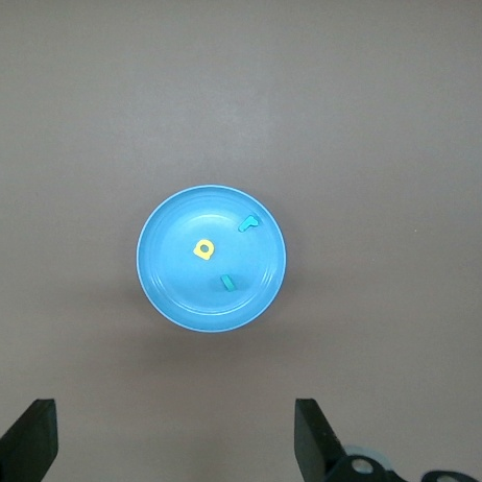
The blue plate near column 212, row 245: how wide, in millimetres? 196 millimetres
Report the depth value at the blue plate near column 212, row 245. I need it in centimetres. 54.9 centimetres
